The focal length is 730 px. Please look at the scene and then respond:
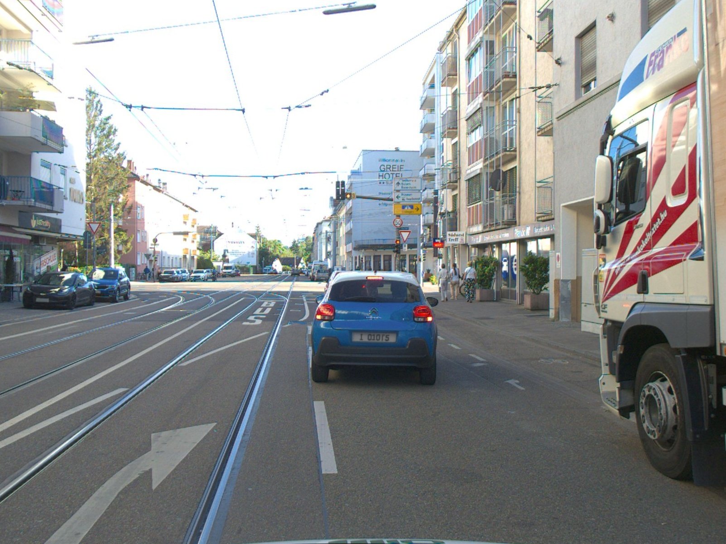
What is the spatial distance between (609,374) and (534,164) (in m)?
21.4

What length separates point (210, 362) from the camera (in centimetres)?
1165

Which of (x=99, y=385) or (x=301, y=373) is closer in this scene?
(x=99, y=385)

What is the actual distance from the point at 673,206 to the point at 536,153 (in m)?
20.0

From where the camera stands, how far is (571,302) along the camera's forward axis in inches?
801

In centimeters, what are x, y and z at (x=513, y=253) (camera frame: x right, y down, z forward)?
(616, -73, 3019)

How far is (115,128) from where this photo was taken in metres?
78.4

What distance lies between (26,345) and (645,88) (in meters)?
12.6

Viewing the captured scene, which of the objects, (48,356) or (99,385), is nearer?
(99,385)

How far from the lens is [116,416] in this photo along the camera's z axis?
24.8 feet

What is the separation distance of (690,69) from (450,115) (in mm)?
35002

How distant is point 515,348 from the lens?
47.8 feet

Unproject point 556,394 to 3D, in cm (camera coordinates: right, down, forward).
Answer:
(241, 145, 917)

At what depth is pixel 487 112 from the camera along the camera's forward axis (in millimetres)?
32156

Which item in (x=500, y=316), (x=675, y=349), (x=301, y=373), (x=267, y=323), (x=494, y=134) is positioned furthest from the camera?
(x=494, y=134)

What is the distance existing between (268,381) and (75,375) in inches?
113

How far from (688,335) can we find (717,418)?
566 millimetres

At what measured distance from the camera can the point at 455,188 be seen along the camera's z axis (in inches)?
1602

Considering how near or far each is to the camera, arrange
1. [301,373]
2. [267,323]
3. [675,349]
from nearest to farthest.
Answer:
1. [675,349]
2. [301,373]
3. [267,323]

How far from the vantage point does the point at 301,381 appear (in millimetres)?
9806

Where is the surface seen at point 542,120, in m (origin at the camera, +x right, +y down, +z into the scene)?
(6.02, -4.83, 24.62)

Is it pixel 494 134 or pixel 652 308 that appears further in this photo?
pixel 494 134

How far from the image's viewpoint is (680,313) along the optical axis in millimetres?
5298
